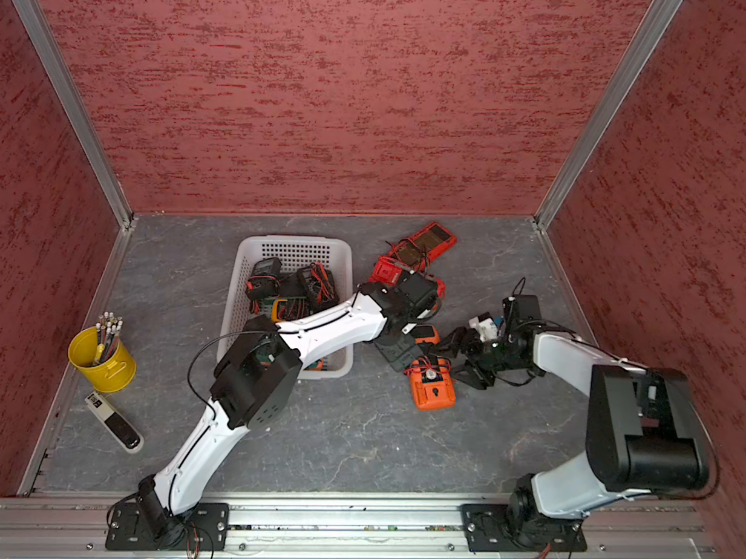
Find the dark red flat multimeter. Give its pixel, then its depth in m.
(425, 245), 1.128 m
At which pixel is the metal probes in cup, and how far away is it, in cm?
(109, 325), 80.9 cm
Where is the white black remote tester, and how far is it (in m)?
(106, 415), 0.831 m
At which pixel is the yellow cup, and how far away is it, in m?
(114, 374), 0.858 m
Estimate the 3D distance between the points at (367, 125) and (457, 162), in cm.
26.7
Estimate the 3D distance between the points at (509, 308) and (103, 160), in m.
0.99
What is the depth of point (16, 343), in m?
0.82
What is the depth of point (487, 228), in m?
1.22
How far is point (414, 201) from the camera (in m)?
1.24
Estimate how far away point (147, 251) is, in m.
1.16
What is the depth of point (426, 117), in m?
1.02
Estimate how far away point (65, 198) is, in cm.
97.9
